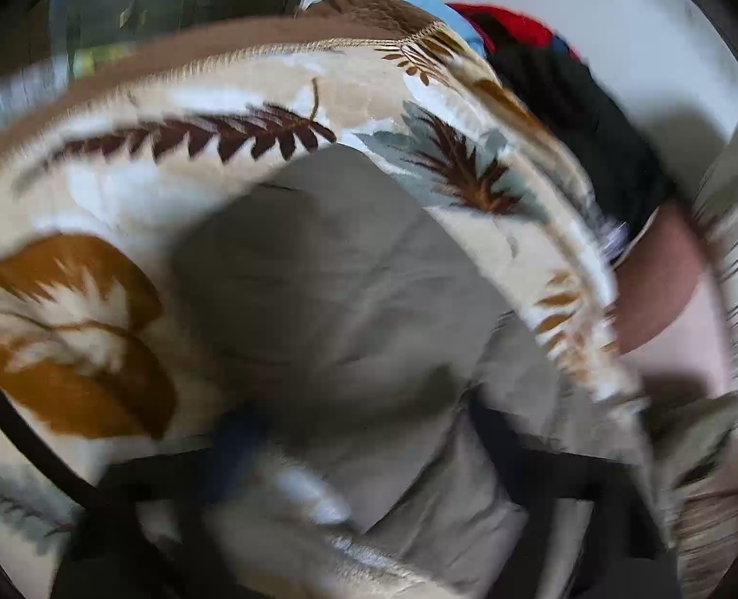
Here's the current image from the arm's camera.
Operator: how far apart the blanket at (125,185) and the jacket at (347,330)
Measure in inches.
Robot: 5.9 inches
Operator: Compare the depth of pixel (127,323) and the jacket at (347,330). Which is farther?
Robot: The jacket at (347,330)
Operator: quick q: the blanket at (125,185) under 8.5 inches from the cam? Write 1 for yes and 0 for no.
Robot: 1
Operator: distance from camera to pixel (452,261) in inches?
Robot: 7.5 inches
